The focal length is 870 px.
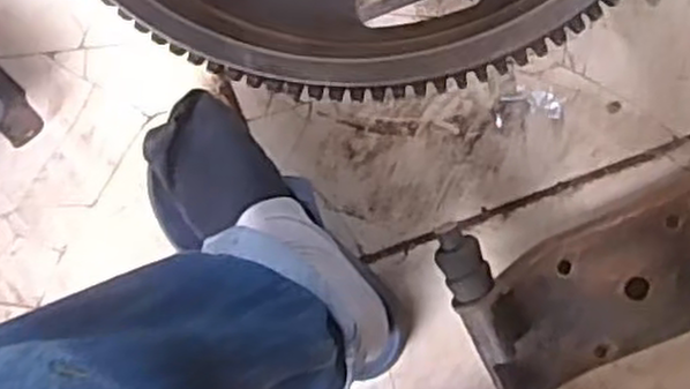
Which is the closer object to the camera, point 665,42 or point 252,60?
point 252,60

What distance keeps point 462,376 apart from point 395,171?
17.6cm

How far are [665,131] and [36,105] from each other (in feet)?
1.668

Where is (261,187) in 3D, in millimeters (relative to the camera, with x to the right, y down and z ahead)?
(-62, -6, 663)

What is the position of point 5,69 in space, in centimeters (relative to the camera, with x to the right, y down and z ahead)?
(-27.5, -10.2, 72.4)

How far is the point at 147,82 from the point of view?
28.42 inches

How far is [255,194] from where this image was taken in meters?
0.667

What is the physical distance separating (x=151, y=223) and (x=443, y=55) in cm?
43.9

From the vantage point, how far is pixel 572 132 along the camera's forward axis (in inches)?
26.64

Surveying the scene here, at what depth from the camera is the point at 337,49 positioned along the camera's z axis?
0.356 metres

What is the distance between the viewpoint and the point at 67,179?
0.737 m

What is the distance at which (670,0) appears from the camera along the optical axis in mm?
654

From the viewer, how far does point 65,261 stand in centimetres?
74.3

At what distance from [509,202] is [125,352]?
386 millimetres

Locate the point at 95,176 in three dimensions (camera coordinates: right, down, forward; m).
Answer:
(-0.205, -0.016, 0.734)

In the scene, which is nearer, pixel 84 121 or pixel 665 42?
pixel 665 42

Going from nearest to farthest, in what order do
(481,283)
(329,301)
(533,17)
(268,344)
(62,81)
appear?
(533,17) < (268,344) < (329,301) < (481,283) < (62,81)

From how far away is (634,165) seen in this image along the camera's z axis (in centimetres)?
67.3

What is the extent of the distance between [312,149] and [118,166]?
162 millimetres

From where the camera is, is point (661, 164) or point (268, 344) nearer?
point (268, 344)

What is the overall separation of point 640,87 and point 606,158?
6.3 cm

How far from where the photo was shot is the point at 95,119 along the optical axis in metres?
0.729

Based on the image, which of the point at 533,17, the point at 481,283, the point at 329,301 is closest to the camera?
the point at 533,17
